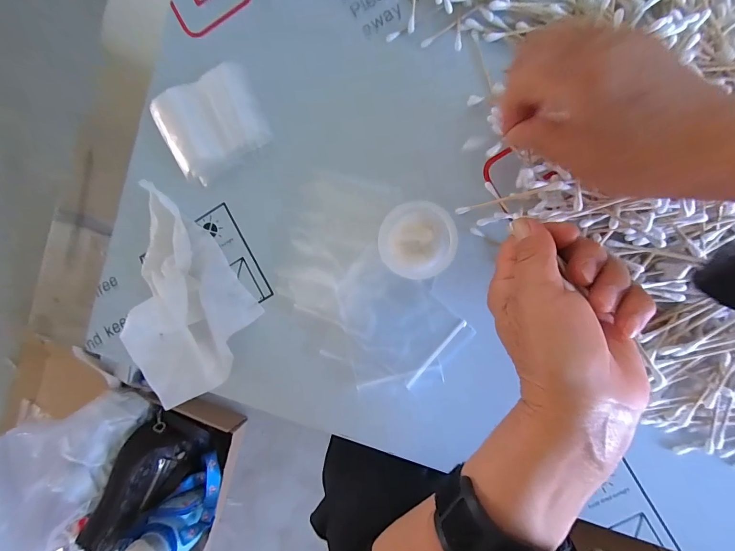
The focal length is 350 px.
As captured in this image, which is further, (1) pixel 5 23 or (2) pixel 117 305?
(1) pixel 5 23

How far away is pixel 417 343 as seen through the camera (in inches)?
10.85

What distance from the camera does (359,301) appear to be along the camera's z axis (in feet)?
0.905

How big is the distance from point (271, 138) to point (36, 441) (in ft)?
2.122

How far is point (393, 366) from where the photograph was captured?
0.900 feet

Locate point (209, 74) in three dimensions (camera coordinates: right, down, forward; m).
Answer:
(-0.132, -0.168, 0.292)

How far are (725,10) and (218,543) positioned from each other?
3.642ft

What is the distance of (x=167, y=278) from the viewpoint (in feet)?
0.914

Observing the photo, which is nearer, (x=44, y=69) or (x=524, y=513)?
(x=524, y=513)

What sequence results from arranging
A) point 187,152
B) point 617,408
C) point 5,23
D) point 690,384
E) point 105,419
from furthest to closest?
point 5,23, point 105,419, point 187,152, point 690,384, point 617,408

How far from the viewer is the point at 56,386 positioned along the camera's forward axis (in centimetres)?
84.2

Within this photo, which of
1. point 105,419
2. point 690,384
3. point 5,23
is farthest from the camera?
point 5,23

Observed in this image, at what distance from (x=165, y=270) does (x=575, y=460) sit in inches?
11.88

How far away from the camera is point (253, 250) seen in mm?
295

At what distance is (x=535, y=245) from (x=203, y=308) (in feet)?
0.803

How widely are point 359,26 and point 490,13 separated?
0.102 metres

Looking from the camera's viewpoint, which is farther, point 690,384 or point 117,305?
point 117,305

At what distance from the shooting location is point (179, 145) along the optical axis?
0.957 feet

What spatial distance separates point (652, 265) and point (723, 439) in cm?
12.6

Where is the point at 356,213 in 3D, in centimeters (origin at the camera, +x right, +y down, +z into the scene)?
(-0.9, -5.0, 27.9)

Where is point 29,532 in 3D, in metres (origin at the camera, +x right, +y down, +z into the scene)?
(-0.530, 0.403, 0.547)

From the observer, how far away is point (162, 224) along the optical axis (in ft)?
0.978

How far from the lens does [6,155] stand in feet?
3.478
